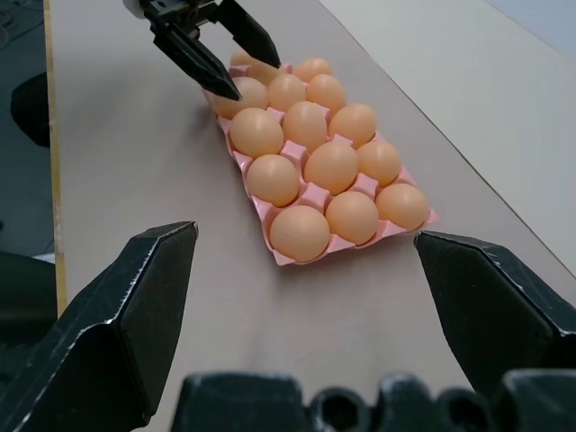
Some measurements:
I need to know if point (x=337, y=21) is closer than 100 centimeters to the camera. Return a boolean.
True
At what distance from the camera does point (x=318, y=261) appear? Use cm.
26.8
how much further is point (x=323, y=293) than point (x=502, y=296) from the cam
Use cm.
18.2
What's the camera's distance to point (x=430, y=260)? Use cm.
9.6
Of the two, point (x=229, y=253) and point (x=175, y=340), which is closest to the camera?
point (x=175, y=340)
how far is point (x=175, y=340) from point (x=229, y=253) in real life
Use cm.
18.0
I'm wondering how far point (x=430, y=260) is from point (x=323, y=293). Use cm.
16.0
